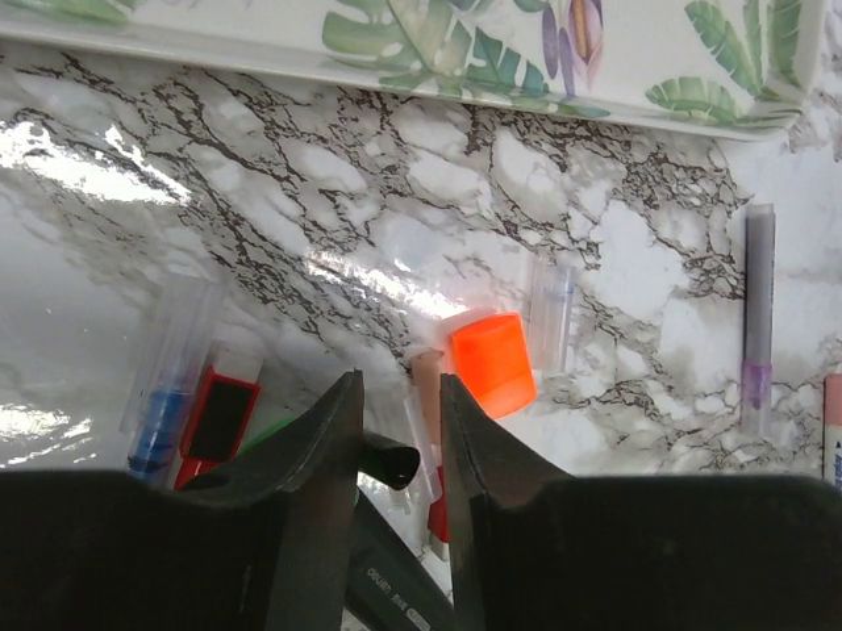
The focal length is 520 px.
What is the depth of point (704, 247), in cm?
24.0
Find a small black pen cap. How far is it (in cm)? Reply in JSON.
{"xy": [391, 463], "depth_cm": 14.6}
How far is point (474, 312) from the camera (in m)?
0.182
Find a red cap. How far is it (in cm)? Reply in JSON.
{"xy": [217, 418], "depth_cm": 13.4}
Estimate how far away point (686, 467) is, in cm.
25.7
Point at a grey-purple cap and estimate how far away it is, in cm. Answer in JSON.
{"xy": [759, 316], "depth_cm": 25.6}
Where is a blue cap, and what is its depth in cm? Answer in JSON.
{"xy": [161, 414], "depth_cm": 13.1}
